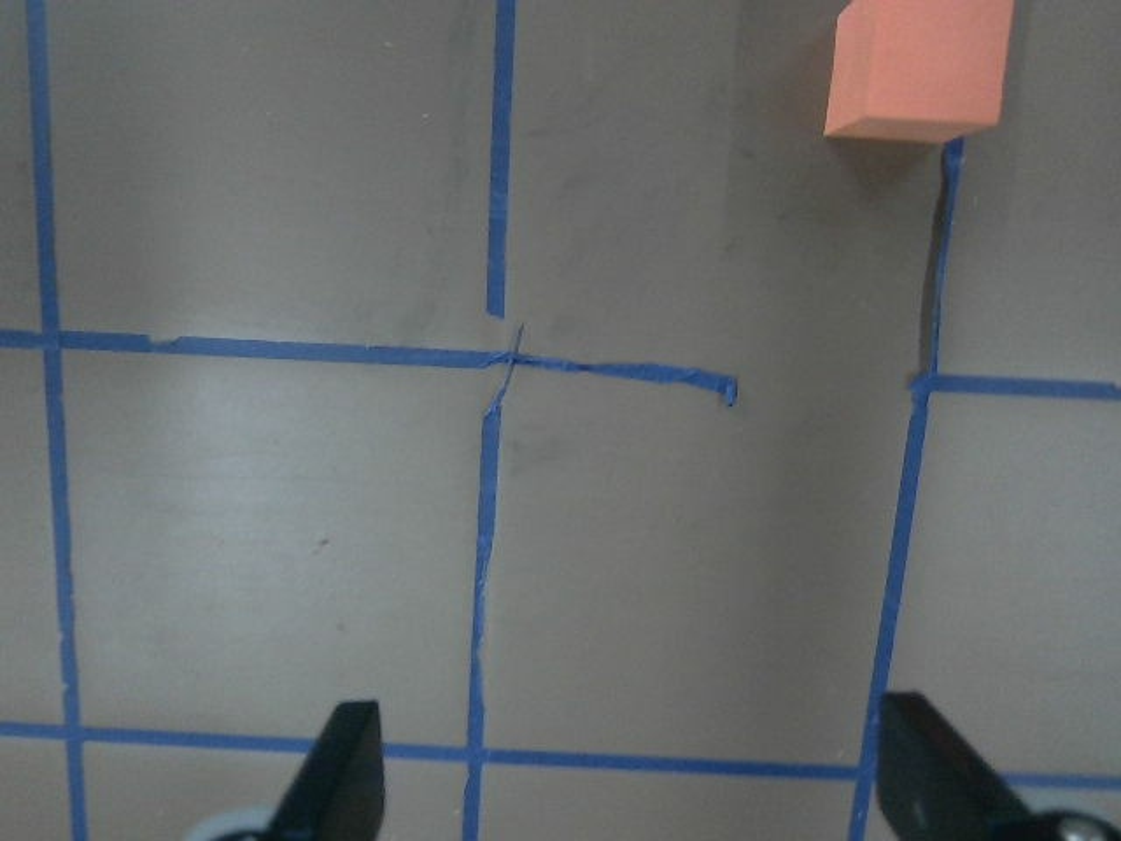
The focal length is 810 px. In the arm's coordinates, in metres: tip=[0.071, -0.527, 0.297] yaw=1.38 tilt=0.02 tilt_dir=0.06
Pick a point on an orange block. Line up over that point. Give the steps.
Orange block: pixel (916, 62)
Going straight down, the gripper lands at: (587, 461)
Gap right in the image ≈ 0.150 m
Gap up in the image ≈ 0.191 m
Image right, in the arm's axes = (cos(yaw), sin(yaw)) = (cos(1.38), sin(1.38)) = (0.190, 0.982)
Image up, in the arm's axes = (-sin(yaw), cos(yaw)) = (-0.982, 0.190)
Move = gap right × image right + gap up × image up = 0.150 × (0.190, 0.982) + 0.191 × (-0.982, 0.190) = (-0.159, 0.184) m
New position = tip + move = (0.071, -0.527) + (-0.159, 0.184) = (-0.088, -0.343) m
Length of the move = √((-0.159)² + 0.184²) = 0.243 m
Already lined up (within 0.02 m)? 0.243 ≥ 0.02, so no
